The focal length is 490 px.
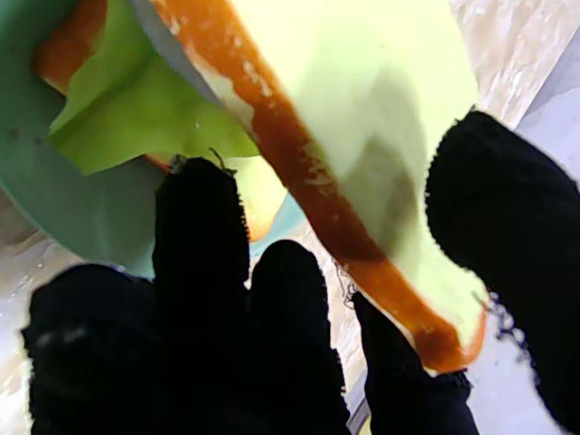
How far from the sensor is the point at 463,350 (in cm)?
10.7

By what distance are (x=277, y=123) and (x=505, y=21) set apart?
1.227ft

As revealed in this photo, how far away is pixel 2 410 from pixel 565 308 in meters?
0.183

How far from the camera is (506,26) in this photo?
1.268ft

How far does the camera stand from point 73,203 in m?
0.143

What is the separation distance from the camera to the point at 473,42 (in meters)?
0.350

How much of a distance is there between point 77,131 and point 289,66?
72 mm

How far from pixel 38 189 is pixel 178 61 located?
4.9 cm

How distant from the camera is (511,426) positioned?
423 millimetres

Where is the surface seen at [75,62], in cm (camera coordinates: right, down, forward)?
(-5.3, -3.9, 12.9)

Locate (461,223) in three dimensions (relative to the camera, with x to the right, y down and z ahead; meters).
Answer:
(0.027, 0.001, 0.073)

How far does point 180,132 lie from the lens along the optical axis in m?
0.144

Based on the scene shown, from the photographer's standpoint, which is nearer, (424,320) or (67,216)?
(424,320)

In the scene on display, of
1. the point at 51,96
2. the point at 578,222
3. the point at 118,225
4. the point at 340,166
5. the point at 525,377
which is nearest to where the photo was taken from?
the point at 578,222

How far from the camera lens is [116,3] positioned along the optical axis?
128mm

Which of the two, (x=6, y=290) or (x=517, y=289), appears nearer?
(x=517, y=289)

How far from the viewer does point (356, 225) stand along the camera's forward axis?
9.4 cm

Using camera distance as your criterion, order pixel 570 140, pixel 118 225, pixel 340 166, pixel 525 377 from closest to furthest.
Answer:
pixel 340 166
pixel 118 225
pixel 525 377
pixel 570 140

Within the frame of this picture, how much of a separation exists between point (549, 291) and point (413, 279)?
4.4 centimetres

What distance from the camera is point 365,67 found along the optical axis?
10.3 cm

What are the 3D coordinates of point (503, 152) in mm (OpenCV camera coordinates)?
(33, -10, 72)

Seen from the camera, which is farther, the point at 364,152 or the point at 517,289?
the point at 364,152
